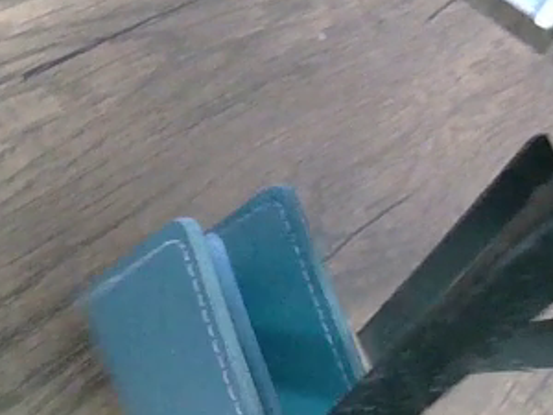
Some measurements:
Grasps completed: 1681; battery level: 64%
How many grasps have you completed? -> I have completed 1681 grasps.
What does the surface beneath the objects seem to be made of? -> Wood or a wood-look material
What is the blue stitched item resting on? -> The blue stitched item is on a surface with a wood-grain look.
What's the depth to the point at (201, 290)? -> 143 mm
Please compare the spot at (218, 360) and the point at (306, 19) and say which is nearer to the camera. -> the spot at (218, 360)
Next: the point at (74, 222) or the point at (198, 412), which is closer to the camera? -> the point at (198, 412)
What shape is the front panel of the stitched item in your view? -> Rectangular with rounded corners
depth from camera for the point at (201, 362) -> 145 mm
